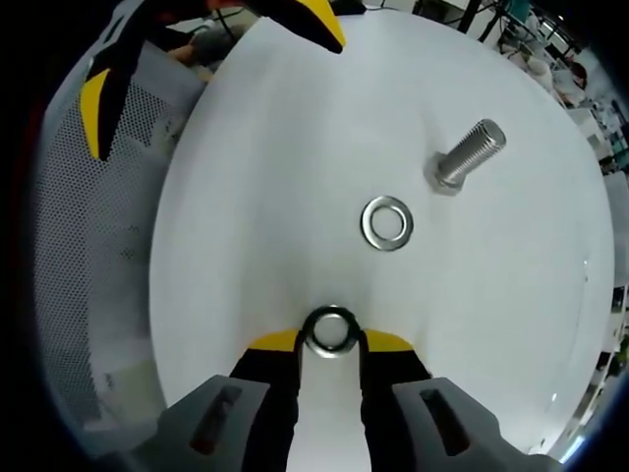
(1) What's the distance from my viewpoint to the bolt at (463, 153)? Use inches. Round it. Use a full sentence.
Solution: In this image, the depth of the bolt at (463, 153) is roughly 4 in.
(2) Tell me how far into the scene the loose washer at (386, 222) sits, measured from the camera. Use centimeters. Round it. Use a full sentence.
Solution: Looking through the camera, the loose washer at (386, 222) is about 13 cm away.
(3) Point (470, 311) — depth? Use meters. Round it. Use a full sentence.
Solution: The range from the camera to point (470, 311) is 0.12 m.
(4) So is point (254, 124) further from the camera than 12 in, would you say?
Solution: No.
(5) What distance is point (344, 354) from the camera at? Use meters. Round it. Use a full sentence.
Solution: The estimated depth of point (344, 354) from the camera is 0.12 m.
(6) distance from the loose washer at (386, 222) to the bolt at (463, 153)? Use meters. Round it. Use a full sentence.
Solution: From the loose washer at (386, 222) to the bolt at (463, 153) it is 0.07 m.
